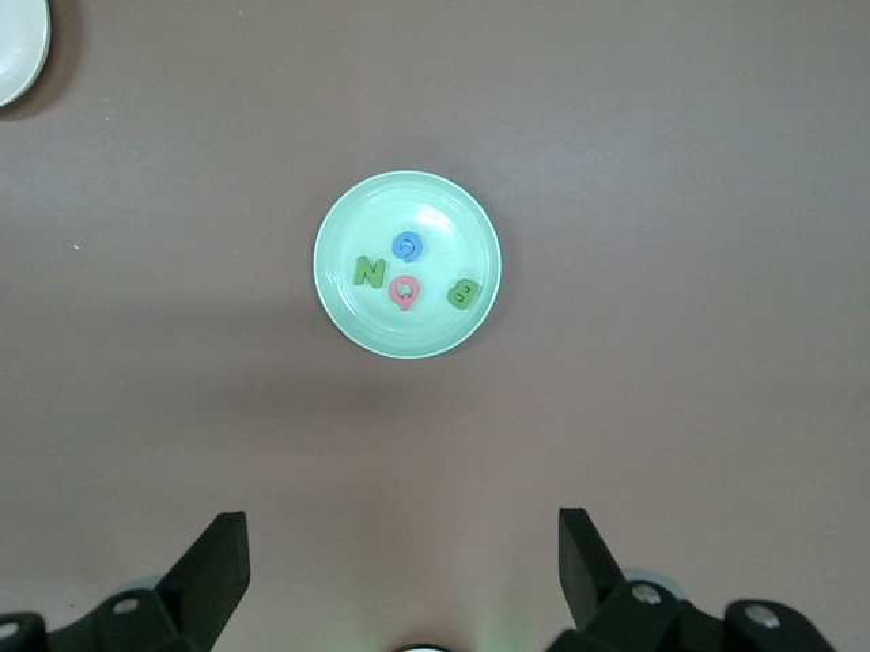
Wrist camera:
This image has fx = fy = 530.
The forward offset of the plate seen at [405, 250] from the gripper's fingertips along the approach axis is 42.3cm.
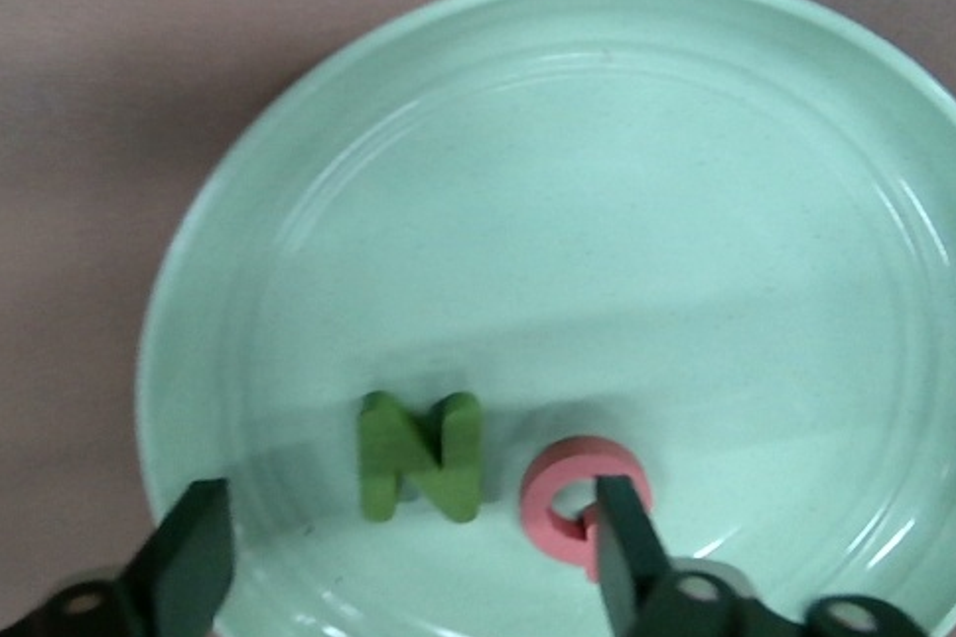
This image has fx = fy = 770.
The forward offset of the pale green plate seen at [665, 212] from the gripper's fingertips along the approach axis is 1.7cm.
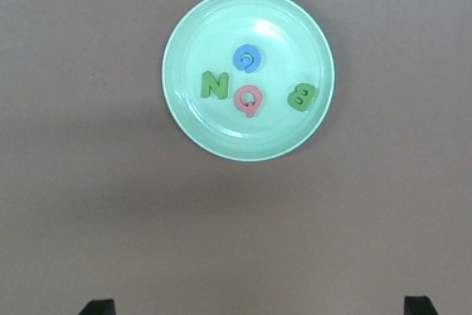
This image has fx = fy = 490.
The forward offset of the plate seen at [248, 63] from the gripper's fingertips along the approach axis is 42.8cm.
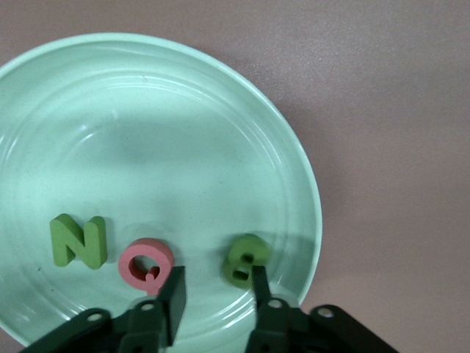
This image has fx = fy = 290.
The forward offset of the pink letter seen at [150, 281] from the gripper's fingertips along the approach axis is 1.0cm.
